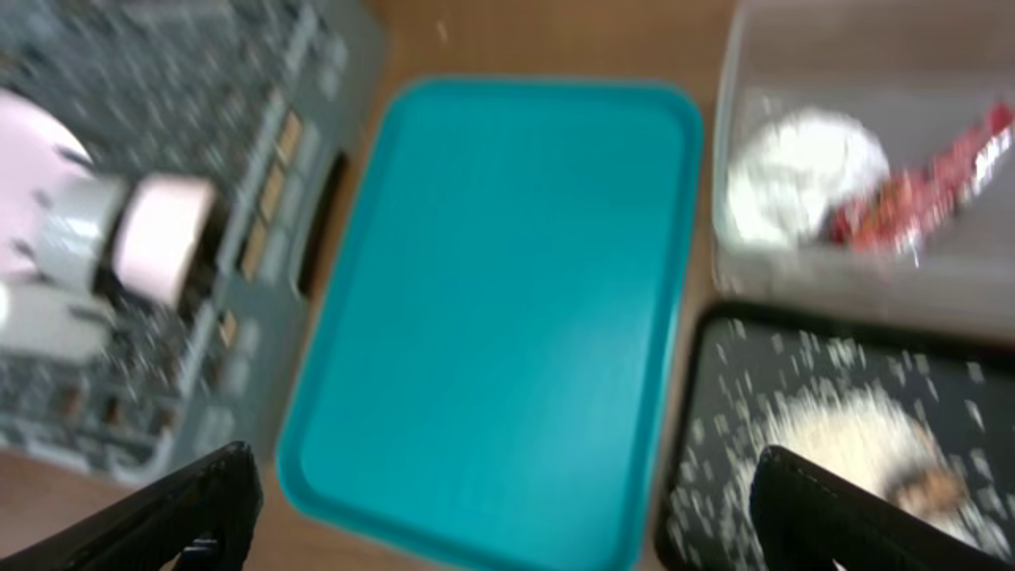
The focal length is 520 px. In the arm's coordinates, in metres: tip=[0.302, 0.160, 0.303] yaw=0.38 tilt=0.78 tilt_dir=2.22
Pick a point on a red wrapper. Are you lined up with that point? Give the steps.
Red wrapper: pixel (882, 222)
Going straight down, the gripper lands at: (611, 458)
Offset right in the image ≈ 0.198 m
Offset up in the image ≈ 0.157 m
Image right, in the arm's axes = (cos(yaw), sin(yaw)) = (cos(0.38), sin(0.38)) = (0.929, 0.371)
Image up, in the arm's axes = (-sin(yaw), cos(yaw)) = (-0.371, 0.929)
Move = offset right * image right + offset up * image up = 0.198 * (0.929, 0.371) + 0.157 * (-0.371, 0.929) = (0.126, 0.219) m
New position = tip + move = (0.302, 0.160) + (0.126, 0.219) = (0.428, 0.379) m
Length of the move = sqrt(0.126^2 + 0.219^2) = 0.253 m
Lined up (within 0.02 m)? 0.253 >= 0.02, so no
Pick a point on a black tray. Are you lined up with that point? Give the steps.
Black tray: pixel (957, 389)
Going straight down, the gripper lands at: (611, 458)
Offset right in the image ≈ 0.224 m
Offset up in the image ≈ 0.043 m
Image right, in the arm's axes = (cos(yaw), sin(yaw)) = (cos(0.38), sin(0.38)) = (0.929, 0.371)
Image up, in the arm's axes = (-sin(yaw), cos(yaw)) = (-0.371, 0.929)
Move = offset right * image right + offset up * image up = 0.224 * (0.929, 0.371) + 0.043 * (-0.371, 0.929) = (0.192, 0.123) m
New position = tip + move = (0.302, 0.160) + (0.192, 0.123) = (0.494, 0.283) m
Length of the move = sqrt(0.192^2 + 0.123^2) = 0.228 m
Lined up (within 0.02 m)? 0.228 >= 0.02, so no
